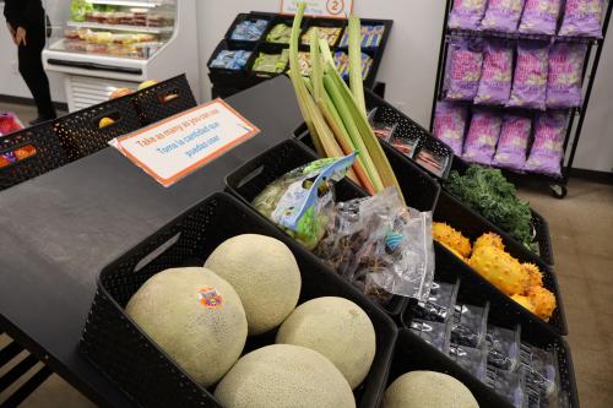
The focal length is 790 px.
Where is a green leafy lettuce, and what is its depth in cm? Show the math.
Position in the image: (494, 201)
Edges: (454, 170), (535, 244)
Size in pixels = sqrt((535 - 454)**2 + (244 - 170)**2) = 110 px
True size ~ 25.0 cm
Distance from the camera = focal length * true size / size in pixels = 790 * 25.0 / 110 = 179.5 cm
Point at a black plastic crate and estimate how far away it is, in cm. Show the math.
Position in the image: (282, 166)
Edges: (256, 157), (406, 300)
Size in pixels = sqrt((406 - 256)**2 + (300 - 157)**2) = 207 px
True size ~ 35.9 cm
Distance from the camera = focal length * true size / size in pixels = 790 * 35.9 / 207 = 137.0 cm
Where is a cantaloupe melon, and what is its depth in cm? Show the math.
Position in the image: (193, 320)
Edges: (148, 279), (236, 362)
Size in pixels = sqrt((236 - 148)**2 + (362 - 279)**2) = 121 px
True size ~ 15.0 cm
Distance from the camera = focal length * true size / size in pixels = 790 * 15.0 / 121 = 97.9 cm
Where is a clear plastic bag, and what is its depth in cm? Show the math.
Position in the image: (381, 246)
Edges: (335, 217), (432, 278)
Size in pixels = sqrt((432 - 335)**2 + (278 - 217)**2) = 115 px
True size ~ 18.8 cm
Distance from the camera = focal length * true size / size in pixels = 790 * 18.8 / 115 = 129.1 cm
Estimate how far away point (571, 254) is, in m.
3.00
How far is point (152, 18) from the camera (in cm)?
403.2
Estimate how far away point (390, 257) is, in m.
1.29
